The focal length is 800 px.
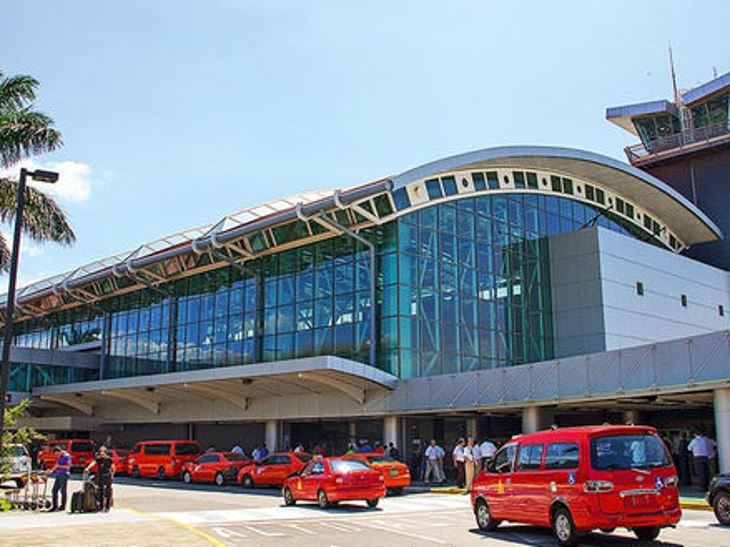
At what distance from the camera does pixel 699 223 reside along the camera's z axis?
47630 mm

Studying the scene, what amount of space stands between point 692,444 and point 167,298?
104 ft

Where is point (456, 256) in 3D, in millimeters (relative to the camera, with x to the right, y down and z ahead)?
(4229, -768, 37336)

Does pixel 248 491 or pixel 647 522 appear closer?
pixel 647 522

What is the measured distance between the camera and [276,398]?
38531 millimetres

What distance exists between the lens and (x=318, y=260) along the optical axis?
37.6 m

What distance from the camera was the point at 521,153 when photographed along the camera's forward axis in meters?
38.5

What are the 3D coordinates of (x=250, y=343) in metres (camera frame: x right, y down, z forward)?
(-5.79, 3.53, 40.40)

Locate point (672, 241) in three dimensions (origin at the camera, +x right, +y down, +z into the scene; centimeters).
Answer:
(1874, -192, 4945)

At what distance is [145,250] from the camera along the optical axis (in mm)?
45048

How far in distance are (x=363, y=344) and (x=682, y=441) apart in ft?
43.7

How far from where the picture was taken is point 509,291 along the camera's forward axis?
39470 mm

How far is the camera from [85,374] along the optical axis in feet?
179

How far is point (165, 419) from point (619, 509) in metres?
37.3

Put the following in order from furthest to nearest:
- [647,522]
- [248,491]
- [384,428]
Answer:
[384,428] > [248,491] > [647,522]

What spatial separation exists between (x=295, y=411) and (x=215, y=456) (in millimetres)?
5680

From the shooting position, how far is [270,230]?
38.5 metres

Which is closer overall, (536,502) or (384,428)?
(536,502)

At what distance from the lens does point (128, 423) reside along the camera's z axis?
49430 mm

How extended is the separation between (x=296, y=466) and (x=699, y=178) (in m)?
35.5

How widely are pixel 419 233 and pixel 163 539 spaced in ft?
77.9

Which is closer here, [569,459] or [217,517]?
[569,459]

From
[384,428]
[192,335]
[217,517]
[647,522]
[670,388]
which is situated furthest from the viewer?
[192,335]
